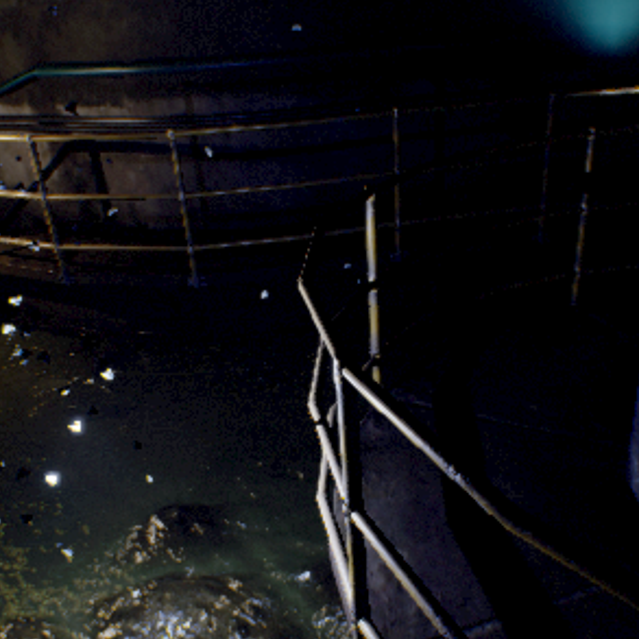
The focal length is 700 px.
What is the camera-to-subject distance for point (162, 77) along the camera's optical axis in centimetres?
699

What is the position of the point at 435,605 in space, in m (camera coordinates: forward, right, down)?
(1.73, 0.29, 0.73)

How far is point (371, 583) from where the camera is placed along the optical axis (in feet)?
9.11

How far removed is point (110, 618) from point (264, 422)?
2393 millimetres

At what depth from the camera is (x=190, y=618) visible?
349 cm

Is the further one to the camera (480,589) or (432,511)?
(432,511)

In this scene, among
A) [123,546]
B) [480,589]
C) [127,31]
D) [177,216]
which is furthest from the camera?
[177,216]

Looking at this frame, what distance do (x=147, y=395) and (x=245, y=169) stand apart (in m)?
2.55

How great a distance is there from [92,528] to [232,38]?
15.1ft

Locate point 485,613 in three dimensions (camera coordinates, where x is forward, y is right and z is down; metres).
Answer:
(2.59, 0.63, 1.13)

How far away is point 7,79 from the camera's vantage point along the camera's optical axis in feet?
25.9

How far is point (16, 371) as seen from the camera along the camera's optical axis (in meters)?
7.01

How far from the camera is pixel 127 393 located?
6.22 metres

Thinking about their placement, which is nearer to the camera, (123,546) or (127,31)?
(123,546)

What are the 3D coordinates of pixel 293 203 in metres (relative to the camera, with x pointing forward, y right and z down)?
(7.49, -0.28, -1.19)

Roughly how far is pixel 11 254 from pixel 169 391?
2.39 m

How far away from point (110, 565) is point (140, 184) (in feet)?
15.0

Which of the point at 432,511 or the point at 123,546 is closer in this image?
the point at 432,511

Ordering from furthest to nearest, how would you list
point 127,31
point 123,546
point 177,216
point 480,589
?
point 177,216 > point 127,31 > point 123,546 > point 480,589

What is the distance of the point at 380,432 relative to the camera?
3778 mm

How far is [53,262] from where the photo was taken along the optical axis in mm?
6916

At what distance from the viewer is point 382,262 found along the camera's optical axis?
6.56m

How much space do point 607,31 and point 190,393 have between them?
5.42 meters
